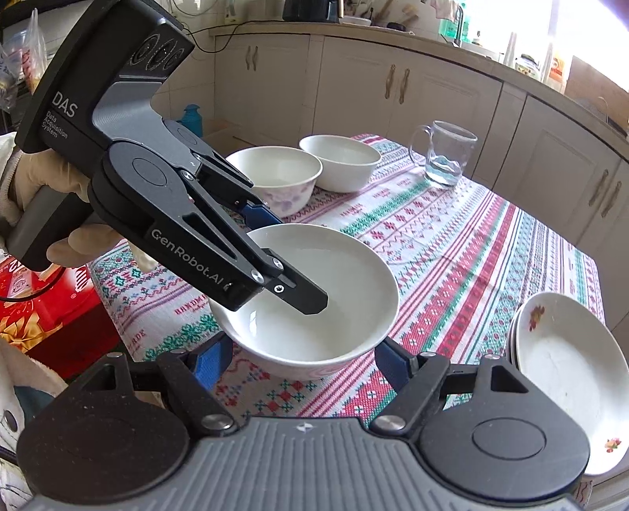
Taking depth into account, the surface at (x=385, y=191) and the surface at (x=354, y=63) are 0.900m apart.
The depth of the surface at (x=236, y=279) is 0.109m.
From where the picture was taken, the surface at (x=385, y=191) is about 0.393m away.
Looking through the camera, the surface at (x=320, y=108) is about 1.162m away.
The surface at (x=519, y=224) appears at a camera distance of 0.393m.
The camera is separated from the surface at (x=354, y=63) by 0.938m.
